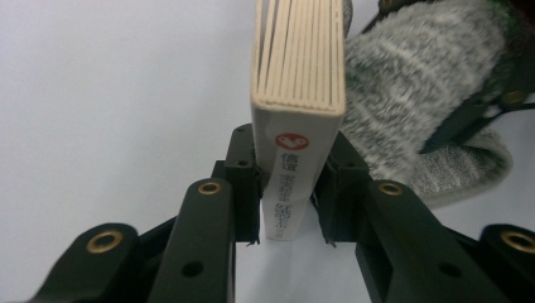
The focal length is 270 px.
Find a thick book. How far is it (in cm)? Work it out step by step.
Location: (297, 112)
Opposite edges: (252, 119), (342, 119)
Apparent size = 342 - 252 = 90 px
Real size ≈ 2.0 cm
Distance = focal length × real size / apparent size = 270 × 2.0 / 90 = 6.0 cm
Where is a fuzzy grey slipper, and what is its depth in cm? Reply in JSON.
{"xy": [429, 100], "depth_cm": 10.4}
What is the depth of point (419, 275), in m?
0.050
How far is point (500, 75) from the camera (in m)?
0.121
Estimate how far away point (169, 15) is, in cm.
25.3
